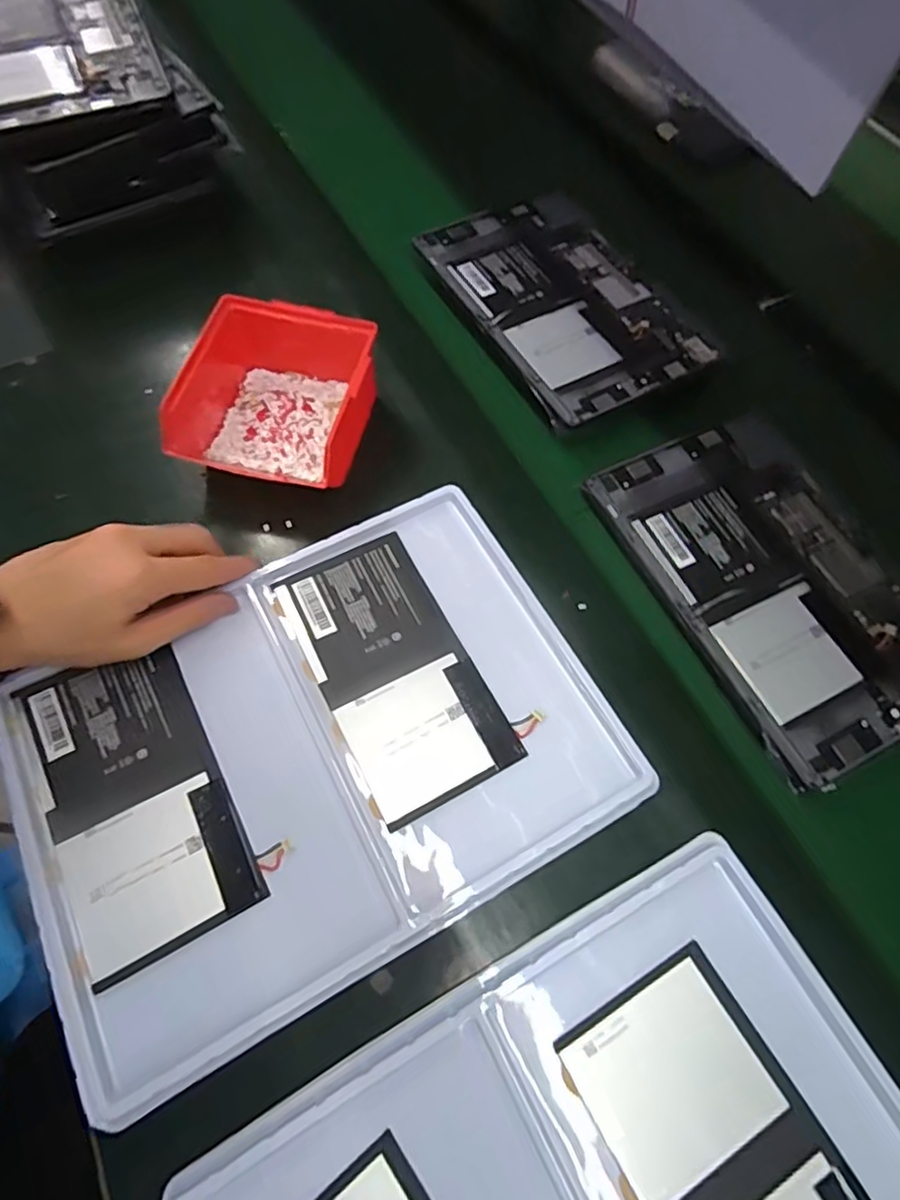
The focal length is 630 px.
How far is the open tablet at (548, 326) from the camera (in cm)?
54.7
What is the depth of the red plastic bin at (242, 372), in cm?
46.5
